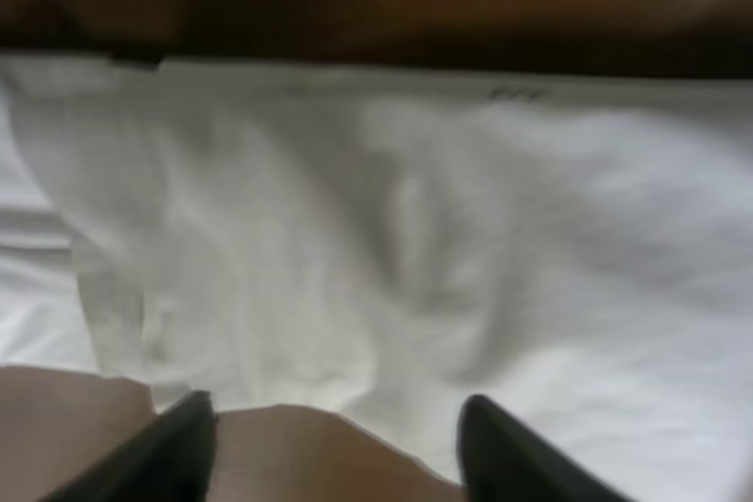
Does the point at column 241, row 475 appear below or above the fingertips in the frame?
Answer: below
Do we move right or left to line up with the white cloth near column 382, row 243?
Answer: right
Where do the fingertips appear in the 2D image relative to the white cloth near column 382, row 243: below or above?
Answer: below
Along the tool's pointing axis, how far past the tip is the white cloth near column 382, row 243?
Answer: 70 mm
